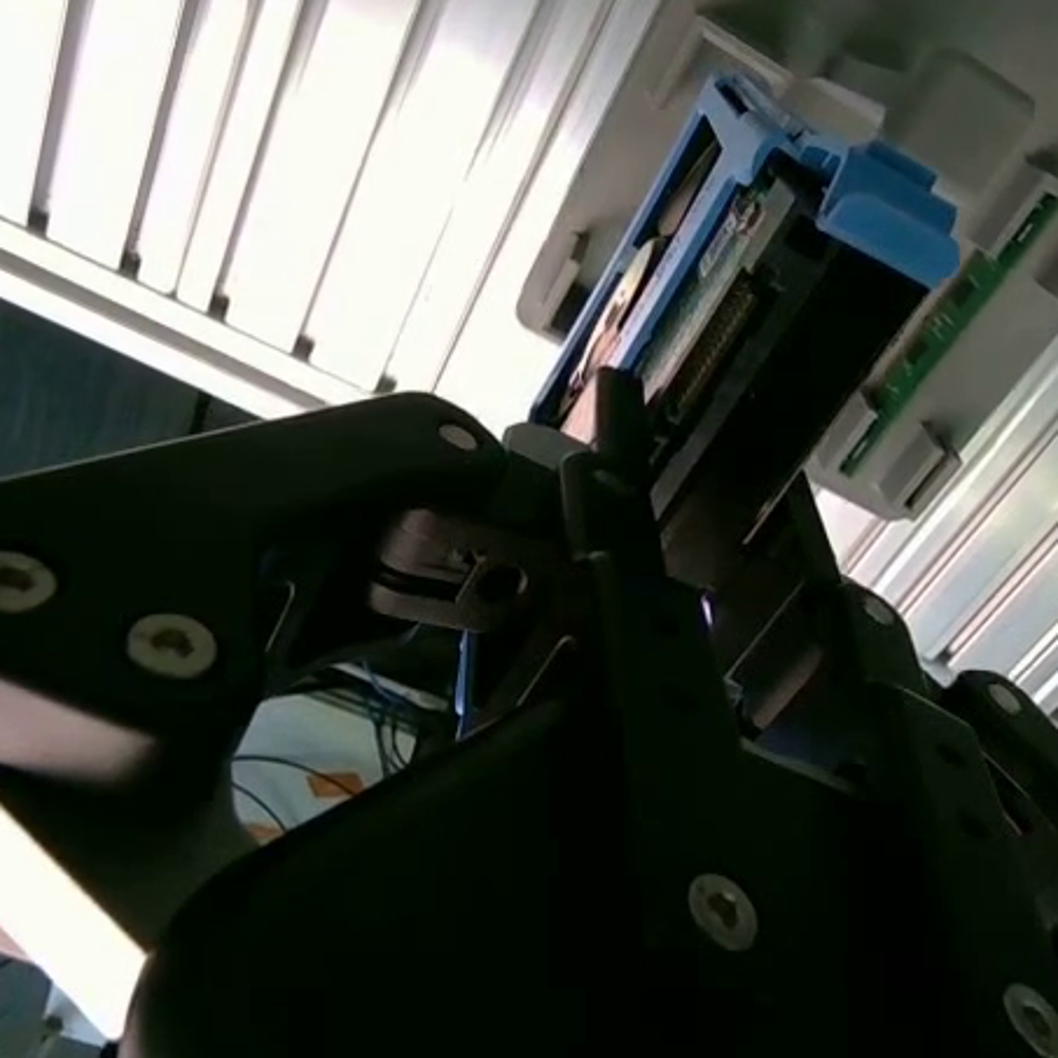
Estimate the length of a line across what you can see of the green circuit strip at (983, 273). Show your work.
Actual size ≈ 10.5 cm
Edges: (874, 415), (1046, 194)
Size in the image = √((1046 - 874)² + (415 - 194)²) = 280 px
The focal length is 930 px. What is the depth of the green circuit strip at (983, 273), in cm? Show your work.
Depth = focal length × actual size / size in the image = 930 × 10.5 / 280 = 34.9 cm
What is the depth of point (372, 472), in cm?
9.9
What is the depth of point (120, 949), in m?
0.06
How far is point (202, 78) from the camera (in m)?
0.36
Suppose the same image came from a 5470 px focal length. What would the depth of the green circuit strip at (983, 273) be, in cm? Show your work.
Depth = focal length × actual size / size in the image = 5470 × 10.5 / 280 = 205.1 cm
